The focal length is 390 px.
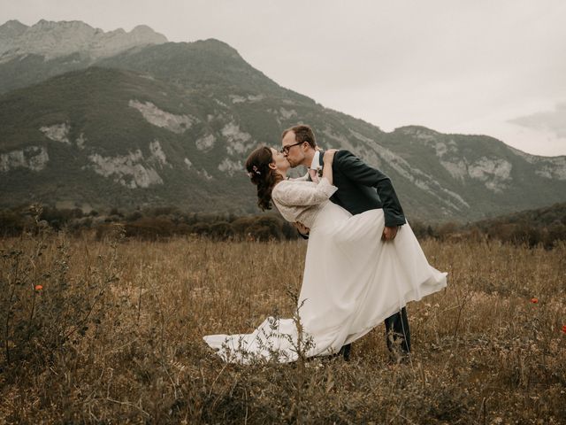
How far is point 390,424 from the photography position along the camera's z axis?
7.57 feet

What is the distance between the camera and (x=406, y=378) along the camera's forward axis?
2.97 metres

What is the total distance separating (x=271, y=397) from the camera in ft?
7.98

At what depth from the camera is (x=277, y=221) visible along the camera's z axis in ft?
56.9

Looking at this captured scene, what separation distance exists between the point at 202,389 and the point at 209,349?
1100mm

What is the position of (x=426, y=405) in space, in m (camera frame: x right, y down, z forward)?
(0.92, 1.24, 2.50)

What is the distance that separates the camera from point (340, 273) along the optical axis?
3.65m

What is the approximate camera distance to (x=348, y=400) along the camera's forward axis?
2400mm

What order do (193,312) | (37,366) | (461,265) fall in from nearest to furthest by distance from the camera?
(37,366) → (193,312) → (461,265)

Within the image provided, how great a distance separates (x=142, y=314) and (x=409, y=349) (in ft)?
9.15

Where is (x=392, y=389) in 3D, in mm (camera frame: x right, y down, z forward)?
(747, 1207, 2672)

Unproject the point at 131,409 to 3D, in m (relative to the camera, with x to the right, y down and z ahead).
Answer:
(-0.88, 1.15, 2.28)

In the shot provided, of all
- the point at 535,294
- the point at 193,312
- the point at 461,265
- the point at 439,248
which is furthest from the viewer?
the point at 439,248

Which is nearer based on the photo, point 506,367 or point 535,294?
point 506,367

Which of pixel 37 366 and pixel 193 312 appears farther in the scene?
pixel 193 312

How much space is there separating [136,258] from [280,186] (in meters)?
5.85

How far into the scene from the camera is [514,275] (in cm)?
747

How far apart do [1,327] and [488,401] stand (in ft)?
12.7

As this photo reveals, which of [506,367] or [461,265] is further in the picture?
[461,265]

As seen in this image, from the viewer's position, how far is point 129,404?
82.3 inches

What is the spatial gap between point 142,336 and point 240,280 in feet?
8.66

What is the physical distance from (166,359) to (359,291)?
1787 millimetres

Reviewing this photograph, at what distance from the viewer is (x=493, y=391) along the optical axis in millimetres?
2822
